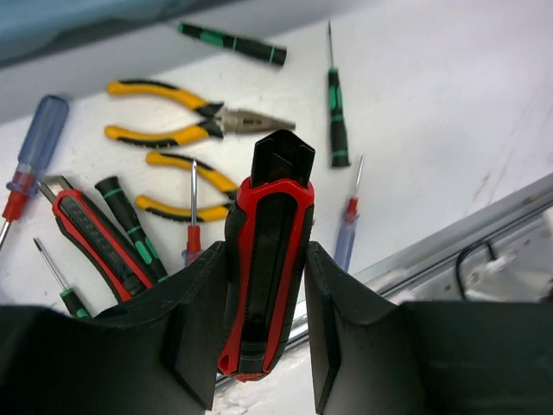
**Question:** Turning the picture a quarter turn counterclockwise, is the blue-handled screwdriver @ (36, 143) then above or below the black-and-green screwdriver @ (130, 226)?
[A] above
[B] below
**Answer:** [B] below

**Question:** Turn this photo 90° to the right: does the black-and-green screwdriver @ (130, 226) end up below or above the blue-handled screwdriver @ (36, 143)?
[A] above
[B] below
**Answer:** [B] below

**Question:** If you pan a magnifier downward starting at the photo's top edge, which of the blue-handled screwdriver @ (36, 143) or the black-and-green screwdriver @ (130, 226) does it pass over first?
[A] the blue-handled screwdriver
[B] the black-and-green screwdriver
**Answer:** [A] the blue-handled screwdriver

